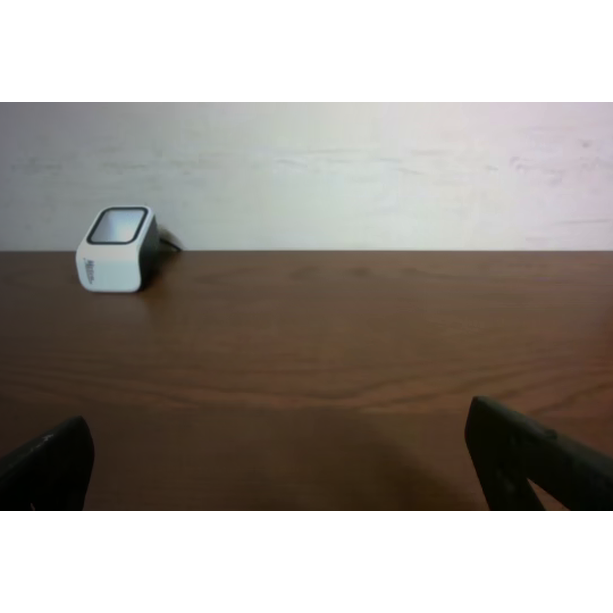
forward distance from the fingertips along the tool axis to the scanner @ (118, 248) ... 38 centimeters
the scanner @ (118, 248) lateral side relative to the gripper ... left
